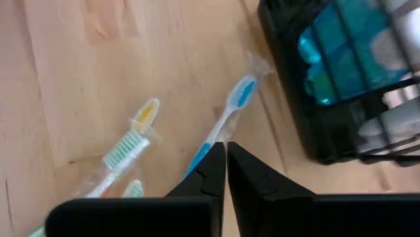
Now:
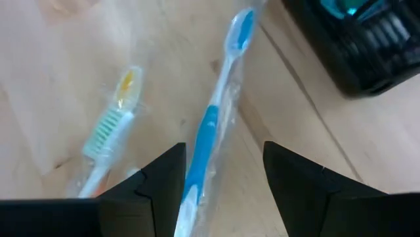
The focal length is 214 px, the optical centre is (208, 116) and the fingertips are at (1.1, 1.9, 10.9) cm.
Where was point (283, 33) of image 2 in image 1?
[274, 99]
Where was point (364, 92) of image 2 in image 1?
[319, 160]
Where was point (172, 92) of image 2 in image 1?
[179, 125]
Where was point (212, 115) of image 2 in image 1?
[205, 151]
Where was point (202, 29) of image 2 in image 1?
[213, 80]
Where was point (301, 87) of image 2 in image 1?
[277, 143]
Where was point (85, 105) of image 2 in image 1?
[108, 121]
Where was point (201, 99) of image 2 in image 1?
[199, 135]
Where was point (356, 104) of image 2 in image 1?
[312, 166]
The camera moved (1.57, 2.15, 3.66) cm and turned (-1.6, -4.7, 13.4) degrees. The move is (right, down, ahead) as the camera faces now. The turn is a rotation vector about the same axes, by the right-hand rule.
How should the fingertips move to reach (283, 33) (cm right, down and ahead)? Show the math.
In image 1: (274, 99)
Lens distortion: small
Corrected for the turn = (274, 99) rotated by (1.6, 4.7, -13.4) degrees = (287, 75)
Parallax in y = 75 - 33 = 42 px
Pixels from centre = 75 - 116 = -41 px
Depth = (focal length * move down - pixels from centre * move ahead) / parallax = (214 * 2.15 - (-41) * 3.66) / 42 = (460.1 - (-150.06)) / 42 = 610.16 / 42 = 14.5 cm
Right of the camera = (x - centre x) * depth / focal length = (283 - 208) * 14.5 / 214 = 5.1 cm
Down from the camera = (y - centre y) * depth / focal length = (33 - 116) * 14.5 / 214 = -5.6 cm
Offset = (right, down, depth) - fingertips = (5.1, -5.6, 14.5) - (1.1, 1.9, 10.9) = (4.0, -7.5, 3.6) cm
Would the fingertips close on that exact spot? no
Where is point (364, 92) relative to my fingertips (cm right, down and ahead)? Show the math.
In image 1: (319, 160)
Lens distortion: small
Corrected for the turn = (319, 160) rotated by (1.6, 4.7, -13.4) degrees = (349, 126)
Parallax in y = 126 - 92 = 34 px
Pixels from centre = 126 - 116 = 10 px
Depth = (focal length * move down - pixels from centre * move ahead) / parallax = (214 * 2.15 - 10 * 3.66) / 34 = (460.1 - 36.6) / 34 = 423.5 / 34 = 12.5 cm
Right of the camera: about 9.3 cm
Down from the camera: about -1.4 cm
Offset = (right, down, depth) - fingertips = (9.3, -1.4, 12.5) - (1.1, 1.9, 10.9) = (8.2, -3.3, 1.6) cm
Would the fingertips close on that exact spot? no
